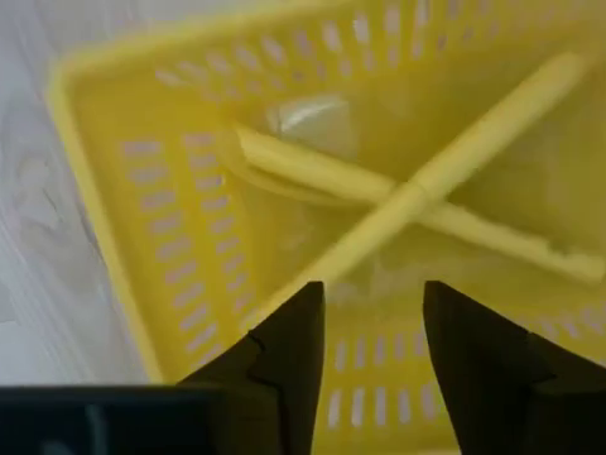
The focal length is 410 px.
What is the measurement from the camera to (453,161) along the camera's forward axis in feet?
0.413

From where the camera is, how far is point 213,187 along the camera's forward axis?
14.6 centimetres

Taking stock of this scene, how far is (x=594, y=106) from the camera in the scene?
0.126 meters

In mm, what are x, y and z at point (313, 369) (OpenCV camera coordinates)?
(2, 29, 84)

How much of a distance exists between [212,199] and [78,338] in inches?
3.66

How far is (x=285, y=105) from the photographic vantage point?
143mm

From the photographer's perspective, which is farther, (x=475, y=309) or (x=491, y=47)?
(x=491, y=47)

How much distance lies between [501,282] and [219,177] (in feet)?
0.362

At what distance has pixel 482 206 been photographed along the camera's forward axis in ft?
0.456

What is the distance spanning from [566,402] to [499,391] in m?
0.017

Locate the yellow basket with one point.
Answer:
[99, 152]

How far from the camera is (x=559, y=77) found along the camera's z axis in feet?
0.401

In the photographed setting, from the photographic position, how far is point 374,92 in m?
0.137

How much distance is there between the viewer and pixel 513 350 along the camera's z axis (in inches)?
2.55

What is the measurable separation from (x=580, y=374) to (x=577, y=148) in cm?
10.2

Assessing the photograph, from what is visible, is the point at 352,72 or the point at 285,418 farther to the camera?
the point at 352,72

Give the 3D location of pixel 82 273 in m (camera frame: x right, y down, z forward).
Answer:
(-0.089, 0.019, 0.174)

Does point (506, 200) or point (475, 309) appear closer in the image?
point (475, 309)
